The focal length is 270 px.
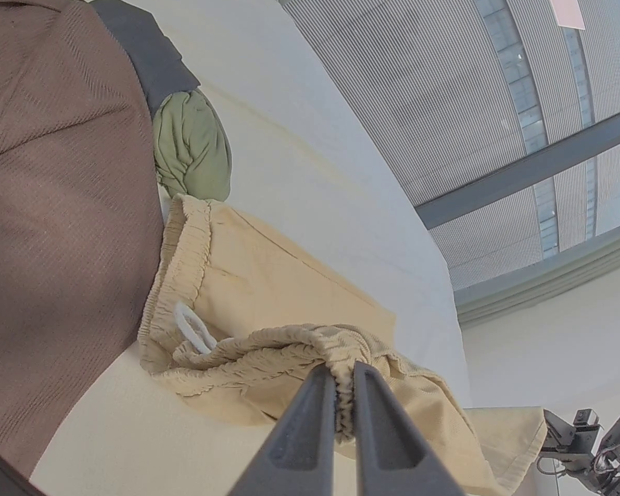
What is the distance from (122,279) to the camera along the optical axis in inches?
6.59

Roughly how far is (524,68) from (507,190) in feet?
2.069

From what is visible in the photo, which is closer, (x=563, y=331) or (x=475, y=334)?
(x=563, y=331)

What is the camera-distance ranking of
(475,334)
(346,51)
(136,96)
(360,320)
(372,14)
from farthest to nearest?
(475,334)
(346,51)
(372,14)
(360,320)
(136,96)

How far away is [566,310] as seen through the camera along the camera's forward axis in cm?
146.2

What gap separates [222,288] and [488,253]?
1.831 meters

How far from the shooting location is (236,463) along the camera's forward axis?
20.1 centimetres

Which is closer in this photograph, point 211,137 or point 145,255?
point 145,255

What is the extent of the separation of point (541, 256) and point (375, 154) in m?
1.543

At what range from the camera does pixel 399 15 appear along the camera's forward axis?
83.1 cm

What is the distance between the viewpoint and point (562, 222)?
4.271 ft

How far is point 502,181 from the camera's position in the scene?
3.975 feet

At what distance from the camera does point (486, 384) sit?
5.317 feet

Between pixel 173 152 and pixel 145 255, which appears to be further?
pixel 173 152

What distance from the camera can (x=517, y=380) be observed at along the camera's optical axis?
148.7 cm

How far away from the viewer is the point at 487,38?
2.657 ft

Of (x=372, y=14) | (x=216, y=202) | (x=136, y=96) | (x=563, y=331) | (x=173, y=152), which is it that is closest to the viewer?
(x=136, y=96)

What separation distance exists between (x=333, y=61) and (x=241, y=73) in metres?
0.837

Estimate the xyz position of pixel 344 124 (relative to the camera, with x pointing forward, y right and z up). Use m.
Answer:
(0.808, 0.107, 0.395)

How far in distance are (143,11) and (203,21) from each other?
8.01 inches

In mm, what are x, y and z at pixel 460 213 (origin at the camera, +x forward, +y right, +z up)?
(1344, 827, 185)

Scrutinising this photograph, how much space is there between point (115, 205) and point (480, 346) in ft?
7.619

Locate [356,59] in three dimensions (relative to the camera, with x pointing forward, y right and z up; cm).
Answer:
(100.0, 19.0, 81.8)
